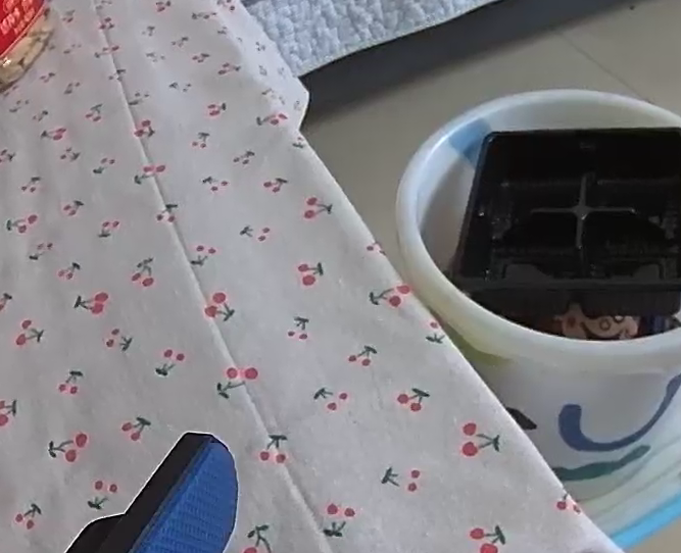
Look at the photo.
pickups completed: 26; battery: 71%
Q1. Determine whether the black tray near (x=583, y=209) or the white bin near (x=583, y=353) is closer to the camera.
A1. the white bin

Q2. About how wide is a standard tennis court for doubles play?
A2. A doubles tennis court is about 11 meters (36 feet) wide.

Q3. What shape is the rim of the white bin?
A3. Round

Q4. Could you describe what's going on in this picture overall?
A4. A pale cloth printed with small red cherries covers a surface that takes up much of the view. To the right, a white bin with colored markings holds a black plastic tray, and a blue and black gripper tip pokes in at the bottom. Part of a container with a red label shows in the top left corner.

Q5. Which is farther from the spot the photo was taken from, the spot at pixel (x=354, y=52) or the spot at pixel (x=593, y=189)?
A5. the spot at pixel (x=354, y=52)

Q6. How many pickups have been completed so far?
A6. 26 pickups

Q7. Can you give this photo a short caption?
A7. A cherry-print cloth beside a white bin with a black plastic tray in it.

